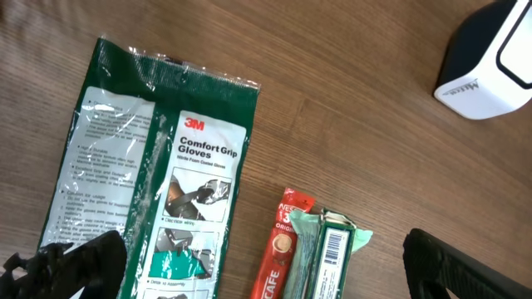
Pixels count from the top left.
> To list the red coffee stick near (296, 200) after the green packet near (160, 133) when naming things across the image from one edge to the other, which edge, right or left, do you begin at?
Left
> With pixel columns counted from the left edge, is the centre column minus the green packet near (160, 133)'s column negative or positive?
Positive
